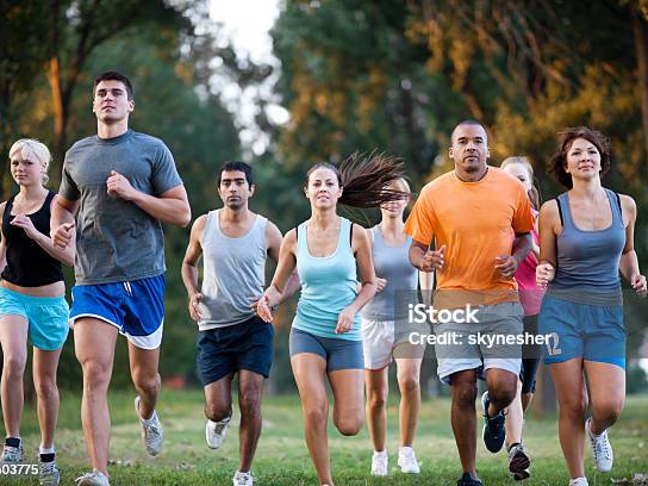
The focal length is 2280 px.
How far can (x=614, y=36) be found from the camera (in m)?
39.1

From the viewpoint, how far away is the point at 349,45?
172 feet

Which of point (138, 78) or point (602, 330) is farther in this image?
point (138, 78)

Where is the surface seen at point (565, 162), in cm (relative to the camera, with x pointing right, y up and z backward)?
(178, 59, -1684)

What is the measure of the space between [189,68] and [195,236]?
1350 inches

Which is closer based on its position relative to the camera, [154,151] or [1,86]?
[154,151]

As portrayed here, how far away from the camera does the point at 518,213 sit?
16.4 m

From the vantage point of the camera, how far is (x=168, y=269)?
70.3m

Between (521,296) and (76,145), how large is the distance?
195 inches

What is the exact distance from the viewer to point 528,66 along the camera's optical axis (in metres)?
45.6

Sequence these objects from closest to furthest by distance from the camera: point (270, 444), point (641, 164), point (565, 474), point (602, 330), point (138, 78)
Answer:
point (602, 330) < point (565, 474) < point (270, 444) < point (641, 164) < point (138, 78)

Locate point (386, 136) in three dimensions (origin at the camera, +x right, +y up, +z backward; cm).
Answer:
(180, 307, -6562)

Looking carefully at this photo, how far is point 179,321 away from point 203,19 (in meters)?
28.4

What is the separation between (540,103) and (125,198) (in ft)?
91.3

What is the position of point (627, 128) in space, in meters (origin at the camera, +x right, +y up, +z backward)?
(5.42, 2.06, -40.80)

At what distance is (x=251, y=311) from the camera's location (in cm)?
1794

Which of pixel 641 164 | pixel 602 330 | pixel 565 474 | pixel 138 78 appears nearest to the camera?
pixel 602 330

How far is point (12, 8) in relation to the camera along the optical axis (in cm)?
3598

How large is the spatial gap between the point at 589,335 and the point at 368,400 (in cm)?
541

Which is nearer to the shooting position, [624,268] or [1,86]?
[624,268]

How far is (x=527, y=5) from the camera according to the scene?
1577 inches

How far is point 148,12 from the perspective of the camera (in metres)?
44.2

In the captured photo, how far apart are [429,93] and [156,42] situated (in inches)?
551
